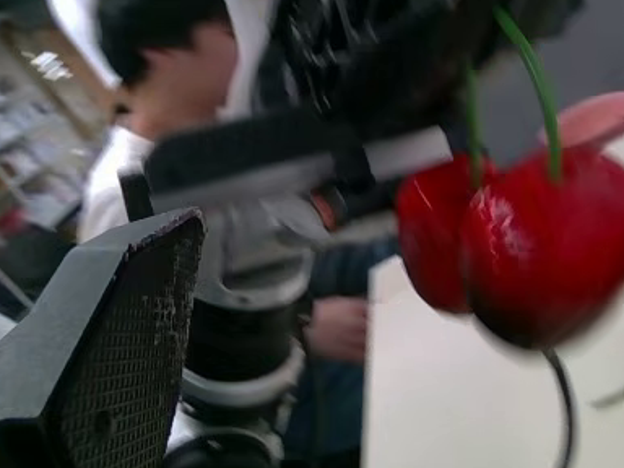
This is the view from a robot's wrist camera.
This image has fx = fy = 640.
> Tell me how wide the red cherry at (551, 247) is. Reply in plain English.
The span of the red cherry at (551, 247) from edge to edge is 2 cm.
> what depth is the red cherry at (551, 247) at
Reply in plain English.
Seen from the camera, the red cherry at (551, 247) lies at a depth of 9 cm.
